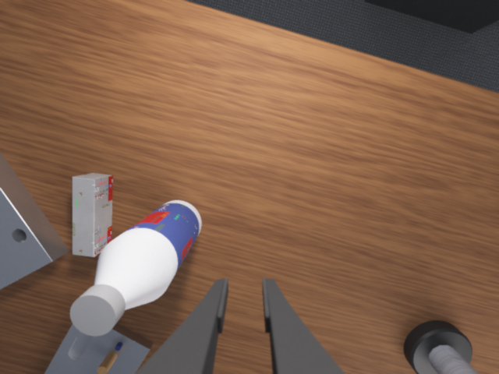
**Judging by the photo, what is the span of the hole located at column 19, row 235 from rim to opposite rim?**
~0.7 inches

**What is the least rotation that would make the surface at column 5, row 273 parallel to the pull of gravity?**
~90 deg

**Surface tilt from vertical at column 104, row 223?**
~0 deg

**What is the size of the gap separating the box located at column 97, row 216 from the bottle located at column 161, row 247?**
~2.4 inches

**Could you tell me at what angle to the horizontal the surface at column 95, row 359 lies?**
~0 deg

